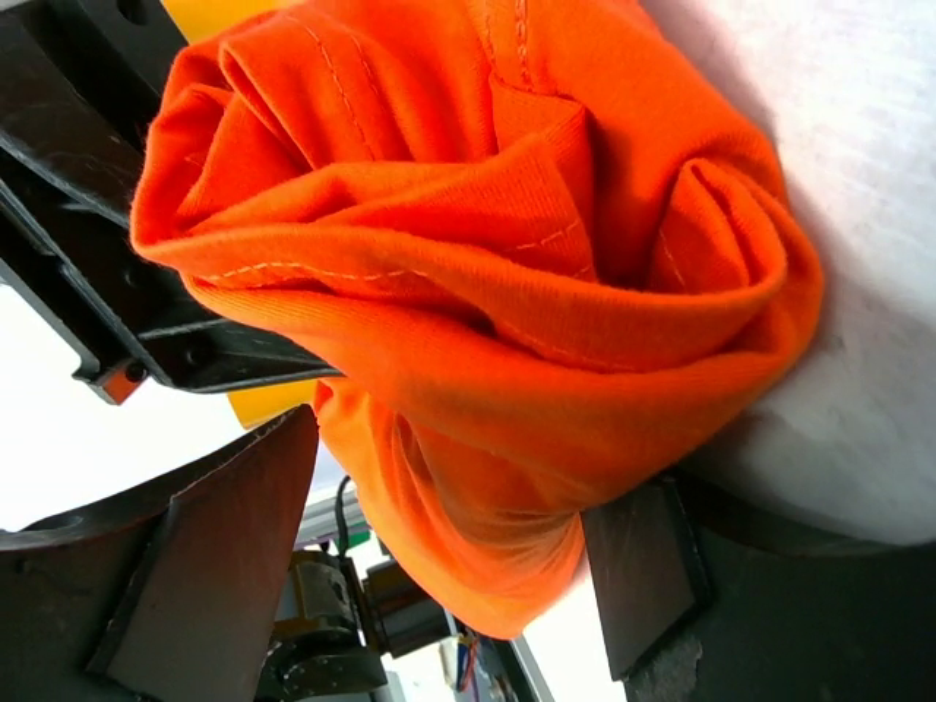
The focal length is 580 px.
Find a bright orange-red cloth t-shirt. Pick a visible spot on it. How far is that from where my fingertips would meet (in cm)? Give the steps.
Where the fingertips would meet: at (444, 423), depth ≈ 14.9 cm
Bright orange-red cloth t-shirt: at (495, 205), depth ≈ 7.2 cm
Ahead = object depth − fingertip depth = 7.2 − 14.9 = -7.7 cm
Right of the fingertips ≈ 1.0 cm
Down from the fingertips ≈ -3.6 cm
Total distance = √(ahead² + right² + down²) = √((-7.7)² + 1.0² + (-3.6)²) = 8.6 cm
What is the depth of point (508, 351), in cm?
7.5
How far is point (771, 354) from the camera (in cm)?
7.0
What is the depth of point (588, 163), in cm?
7.9
